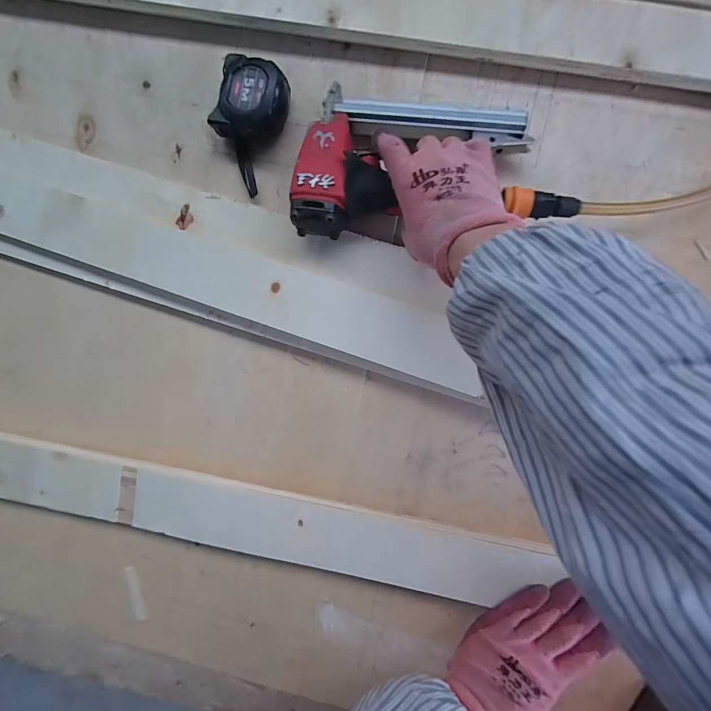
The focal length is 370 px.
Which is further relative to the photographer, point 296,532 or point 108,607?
point 108,607

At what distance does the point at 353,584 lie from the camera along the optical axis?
38.7cm

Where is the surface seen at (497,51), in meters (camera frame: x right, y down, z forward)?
(0.130, -0.280, 0.337)

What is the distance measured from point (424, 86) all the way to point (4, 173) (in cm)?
44.6

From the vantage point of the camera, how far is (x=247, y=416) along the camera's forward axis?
1.278 feet

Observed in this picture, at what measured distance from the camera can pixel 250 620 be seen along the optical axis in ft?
1.334

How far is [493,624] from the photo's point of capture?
33.5 cm

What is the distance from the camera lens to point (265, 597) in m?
0.406

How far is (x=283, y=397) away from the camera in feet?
1.256

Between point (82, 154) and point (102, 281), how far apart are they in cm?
13.9

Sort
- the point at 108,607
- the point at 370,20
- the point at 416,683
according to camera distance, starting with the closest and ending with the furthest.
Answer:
the point at 416,683 < the point at 370,20 < the point at 108,607

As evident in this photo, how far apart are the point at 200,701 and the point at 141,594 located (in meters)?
0.151

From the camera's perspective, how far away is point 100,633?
447mm

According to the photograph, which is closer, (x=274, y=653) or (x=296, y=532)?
(x=296, y=532)

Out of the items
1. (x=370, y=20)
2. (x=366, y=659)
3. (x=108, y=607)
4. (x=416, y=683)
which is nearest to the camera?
(x=416, y=683)

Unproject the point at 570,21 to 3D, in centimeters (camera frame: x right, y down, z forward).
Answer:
(19.4, -30.1, 33.0)

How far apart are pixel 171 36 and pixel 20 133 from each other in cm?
19.7

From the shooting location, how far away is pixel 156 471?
0.366m

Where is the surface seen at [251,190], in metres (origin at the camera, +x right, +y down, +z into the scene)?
(-0.104, -0.166, 0.367)

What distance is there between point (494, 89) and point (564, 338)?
325 millimetres

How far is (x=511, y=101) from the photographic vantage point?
353 mm

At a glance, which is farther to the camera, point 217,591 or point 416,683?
point 217,591

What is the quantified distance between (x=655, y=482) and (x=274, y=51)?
18.50 inches
